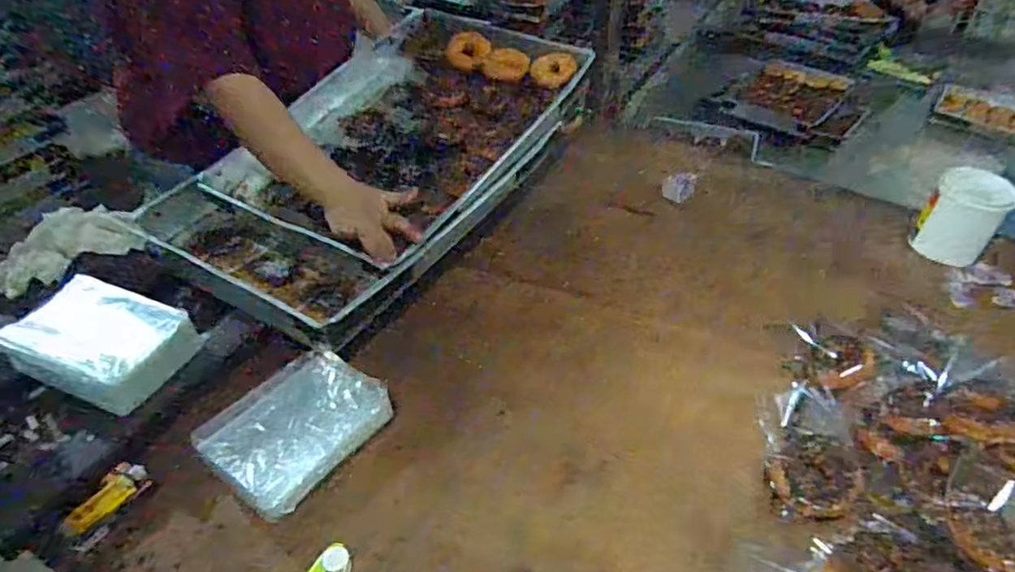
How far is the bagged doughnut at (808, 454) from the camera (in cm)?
78.4
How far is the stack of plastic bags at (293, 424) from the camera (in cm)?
76.0
